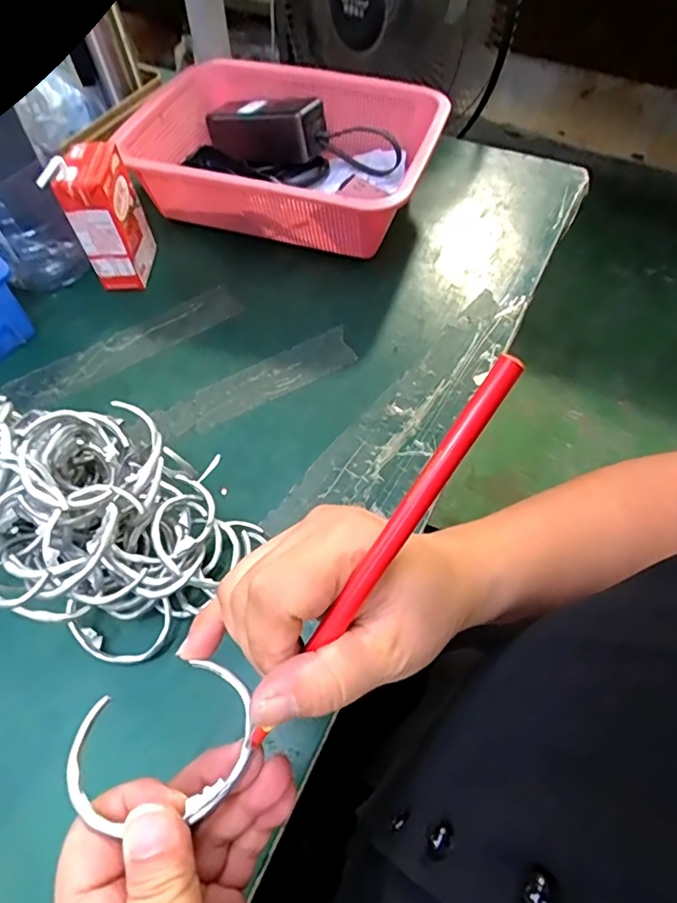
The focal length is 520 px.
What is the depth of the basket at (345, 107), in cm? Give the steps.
Endpoints: (126, 120), (419, 178)
True size ~ 31.2 cm
Size in the image = sqrt((419 - 126)**2 + (178 - 120)**2) = 299 px
Depth = focal length * true size / size in the image = 520 * 31.2 / 299 = 54.3 cm
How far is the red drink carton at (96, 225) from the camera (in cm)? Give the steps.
Endpoints: (56, 155), (143, 289)
True size ~ 14.5 cm
Size in the image = sqrt((143 - 56)**2 + (289 - 155)**2) = 160 px
Depth = focal length * true size / size in the image = 520 * 14.5 / 160 = 47.1 cm
